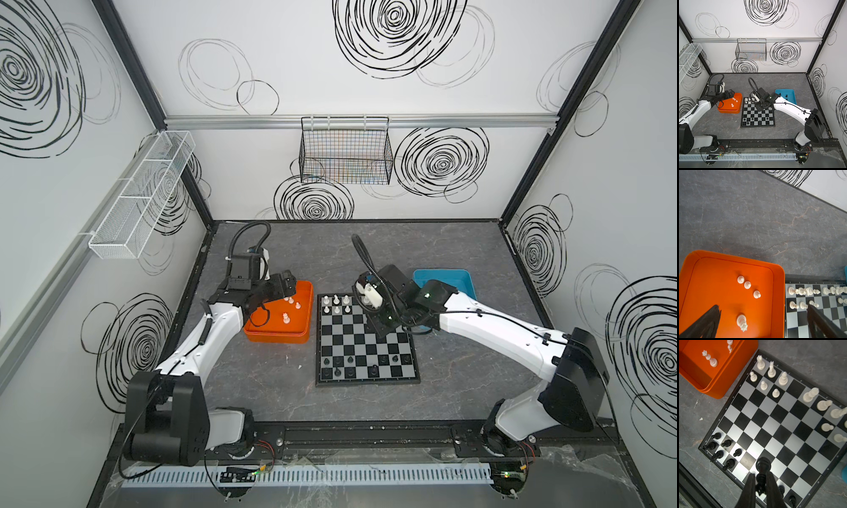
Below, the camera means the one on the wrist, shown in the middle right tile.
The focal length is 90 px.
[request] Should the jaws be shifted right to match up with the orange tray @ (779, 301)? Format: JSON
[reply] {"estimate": true}
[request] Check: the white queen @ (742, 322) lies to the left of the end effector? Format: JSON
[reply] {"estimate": true}
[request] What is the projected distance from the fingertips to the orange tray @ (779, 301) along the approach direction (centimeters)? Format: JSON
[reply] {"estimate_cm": 8.1}
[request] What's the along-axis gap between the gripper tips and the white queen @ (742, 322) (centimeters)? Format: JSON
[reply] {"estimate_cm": 4.5}
